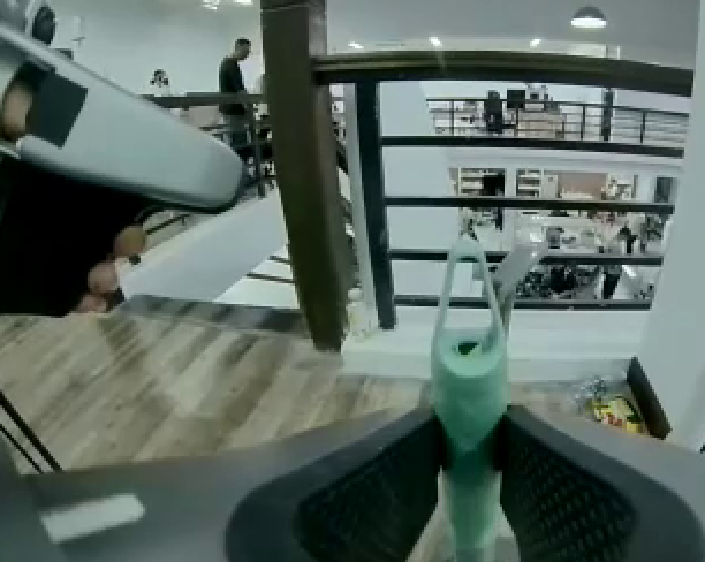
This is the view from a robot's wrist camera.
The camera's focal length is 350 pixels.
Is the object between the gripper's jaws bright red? No, the object between the jaws is green.
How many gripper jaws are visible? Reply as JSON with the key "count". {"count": 2}
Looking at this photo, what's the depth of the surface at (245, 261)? 9.5 feet.
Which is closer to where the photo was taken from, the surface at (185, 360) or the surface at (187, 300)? The surface at (185, 360).
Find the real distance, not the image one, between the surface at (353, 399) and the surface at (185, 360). 2.4 feet.
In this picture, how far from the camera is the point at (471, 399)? 0.3 feet.
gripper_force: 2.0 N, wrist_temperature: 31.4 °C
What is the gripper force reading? The gripper force reading is 2.0 N.
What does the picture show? A dark gripper holds a green, looped plastic object on an upper floor with wooden flooring, with railings overlooking a busy lower level.
